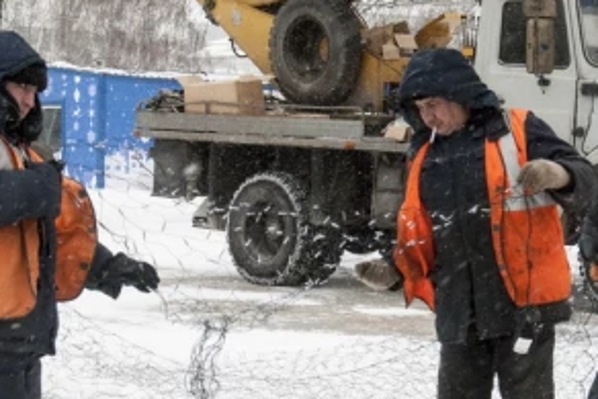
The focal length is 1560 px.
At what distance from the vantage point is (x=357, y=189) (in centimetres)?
1298

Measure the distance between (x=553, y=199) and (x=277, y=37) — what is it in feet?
28.8

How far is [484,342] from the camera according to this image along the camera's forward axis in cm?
499

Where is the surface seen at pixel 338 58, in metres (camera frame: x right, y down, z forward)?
(0.33, -1.15, 12.78)

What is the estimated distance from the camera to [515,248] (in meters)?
4.85

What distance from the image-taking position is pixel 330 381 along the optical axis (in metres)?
7.92

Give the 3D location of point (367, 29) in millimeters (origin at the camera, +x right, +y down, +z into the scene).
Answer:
(566, -1399, 12905)

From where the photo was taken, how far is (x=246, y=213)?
1319 centimetres

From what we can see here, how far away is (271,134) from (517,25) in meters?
2.61

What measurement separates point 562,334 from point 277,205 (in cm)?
372

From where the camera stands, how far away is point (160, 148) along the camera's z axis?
1421cm

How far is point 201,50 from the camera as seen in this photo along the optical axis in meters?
46.8

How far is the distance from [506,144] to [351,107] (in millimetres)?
7884

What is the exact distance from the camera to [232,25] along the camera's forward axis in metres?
14.5

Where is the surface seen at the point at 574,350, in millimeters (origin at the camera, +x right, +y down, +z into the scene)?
(1636, 900, 9182)

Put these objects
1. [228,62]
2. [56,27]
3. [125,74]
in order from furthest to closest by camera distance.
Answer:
[228,62] → [56,27] → [125,74]

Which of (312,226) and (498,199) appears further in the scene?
(312,226)

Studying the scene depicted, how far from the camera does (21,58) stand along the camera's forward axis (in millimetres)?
4379

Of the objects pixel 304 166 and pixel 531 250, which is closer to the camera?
pixel 531 250

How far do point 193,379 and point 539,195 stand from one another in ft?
4.84

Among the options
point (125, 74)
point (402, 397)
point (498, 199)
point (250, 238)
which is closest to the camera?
point (498, 199)

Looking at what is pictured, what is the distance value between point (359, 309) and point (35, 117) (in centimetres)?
723

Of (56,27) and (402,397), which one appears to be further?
(56,27)
